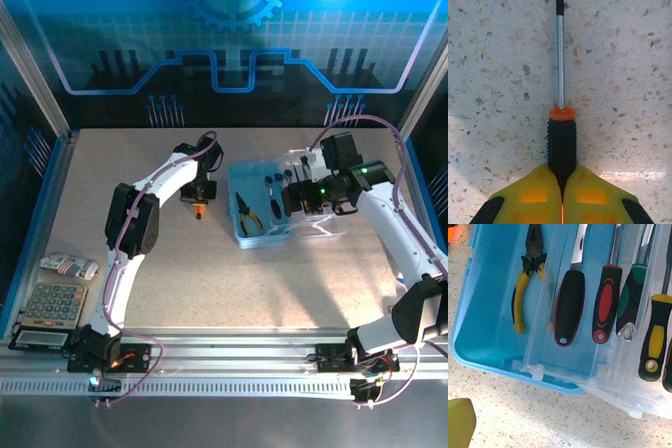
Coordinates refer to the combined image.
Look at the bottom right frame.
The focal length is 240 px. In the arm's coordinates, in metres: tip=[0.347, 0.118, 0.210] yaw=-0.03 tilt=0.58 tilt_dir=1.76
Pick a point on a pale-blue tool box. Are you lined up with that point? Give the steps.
Pale-blue tool box: at (485, 349)
Spot straight below the gripper: (617, 365)
Error right in the image ≈ -0.155 m
Error up in the image ≈ 0.021 m
Image right, in the arm's axes = (cos(yaw), sin(yaw)) = (cos(-0.03), sin(-0.03)) = (1.000, -0.030)
Image up, in the arm's axes = (-sin(yaw), cos(yaw)) = (0.030, 1.000)
Move = error right × image right + error up × image up = -0.155 × (1.000, -0.030) + 0.021 × (0.030, 1.000) = (-0.154, 0.026) m
Goal = tip + move = (0.347, 0.118) + (-0.154, 0.026) = (0.193, 0.144) m
Length of the move = √((-0.154)² + 0.026²) = 0.156 m
Lined up (within 0.02 m)? 0.156 ≥ 0.02, so no
